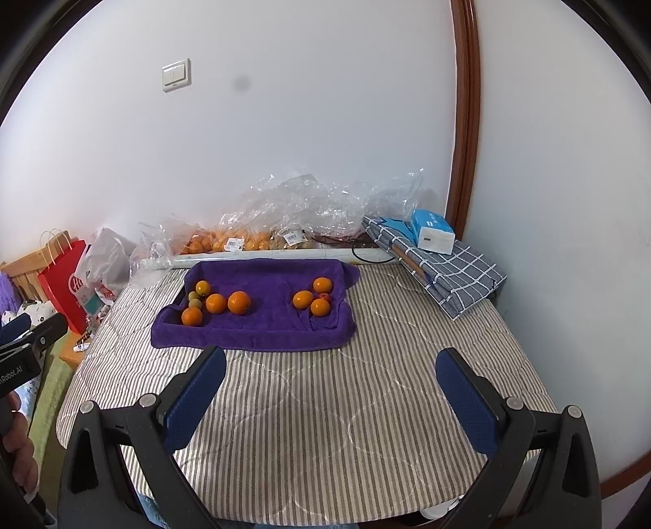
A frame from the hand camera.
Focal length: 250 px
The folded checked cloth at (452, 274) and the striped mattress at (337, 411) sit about 359 mm from each other.
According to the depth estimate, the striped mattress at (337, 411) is 301 mm from the camera.
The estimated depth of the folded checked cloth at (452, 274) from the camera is 485 mm.
